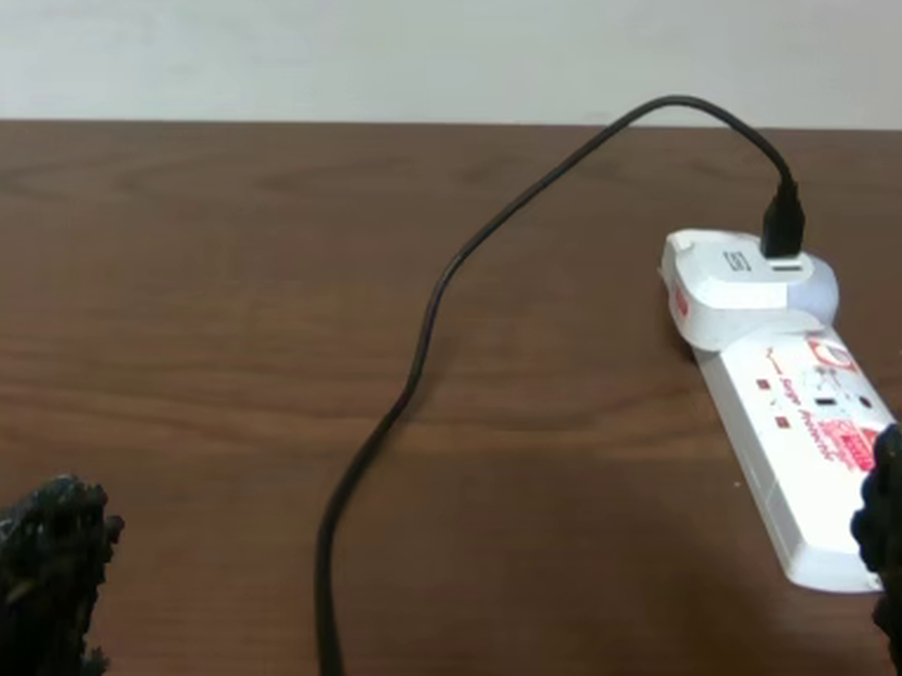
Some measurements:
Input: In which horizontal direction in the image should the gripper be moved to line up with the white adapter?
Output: Right.
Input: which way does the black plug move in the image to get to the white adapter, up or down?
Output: Down.
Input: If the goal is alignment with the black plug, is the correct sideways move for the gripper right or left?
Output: Right.
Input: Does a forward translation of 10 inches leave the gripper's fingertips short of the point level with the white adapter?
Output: No.
